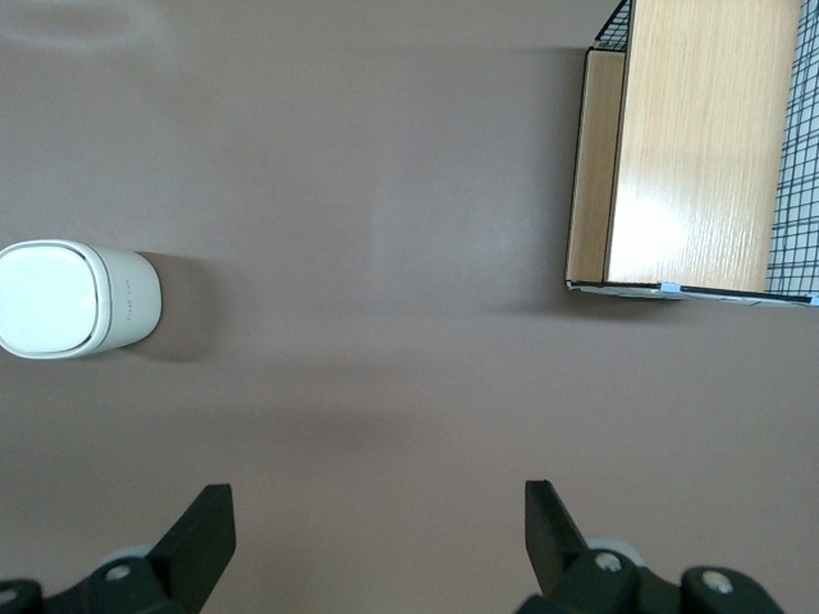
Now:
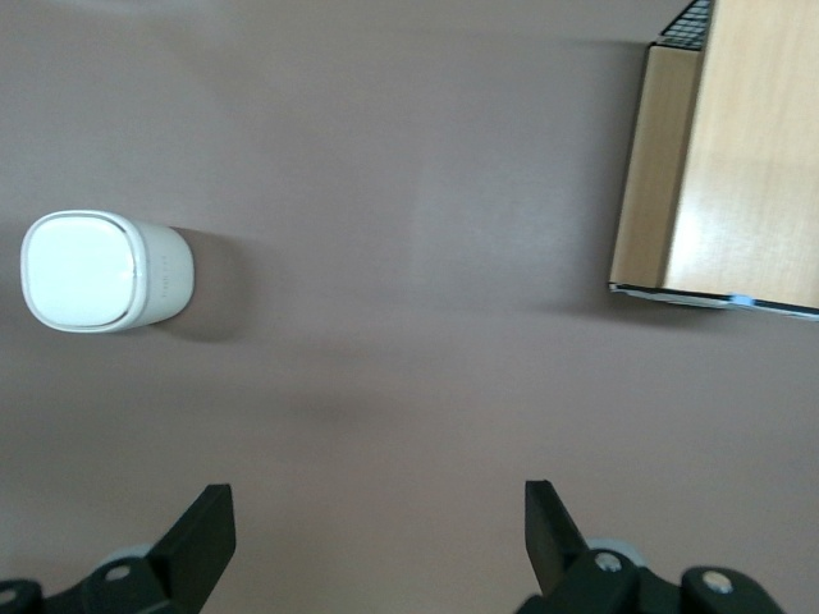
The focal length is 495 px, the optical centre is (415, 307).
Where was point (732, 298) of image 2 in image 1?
[661, 286]
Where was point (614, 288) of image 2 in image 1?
[570, 285]
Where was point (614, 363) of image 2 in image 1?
[577, 359]
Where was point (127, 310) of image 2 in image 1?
[90, 334]
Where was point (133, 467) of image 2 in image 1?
[111, 491]
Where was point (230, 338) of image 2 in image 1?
[201, 357]
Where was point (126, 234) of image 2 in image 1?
[86, 260]
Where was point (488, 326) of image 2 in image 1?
[451, 330]
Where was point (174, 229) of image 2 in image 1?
[139, 254]
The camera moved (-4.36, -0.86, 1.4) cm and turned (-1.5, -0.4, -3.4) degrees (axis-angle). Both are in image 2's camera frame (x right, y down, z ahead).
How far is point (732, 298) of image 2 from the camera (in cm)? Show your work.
Same point in image 1: (661, 286)
Lens distortion: small
Corrected for the turn = (661, 286) rotated by (1.5, 0.4, 3.4) degrees = (667, 288)
Shift in x = 667 - 732 = -65 px
Pixels from centre = 667 - 415 = 252 px
Depth = (focal length * move right - pixels from centre * move ahead) / shift = (495 * (-4.36) - 252 * 1.4) / (-65) = (-2158.2 - 352.8) / (-65) = -2511 / (-65) = 38.6 cm
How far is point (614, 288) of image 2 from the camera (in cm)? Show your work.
Same point in image 1: (570, 285)
Lens distortion: small
Corrected for the turn = (570, 285) rotated by (1.5, 0.4, 3.4) degrees = (575, 281)
Shift in x = 575 - 614 = -39 px
Pixels from centre = 575 - 415 = 160 px
Depth = (focal length * move right - pixels from centre * move ahead) / shift = (495 * (-4.36) - 160 * 1.4) / (-39) = (-2158.2 - 224) / (-39) = -2382.2 / (-39) = 61.1 cm
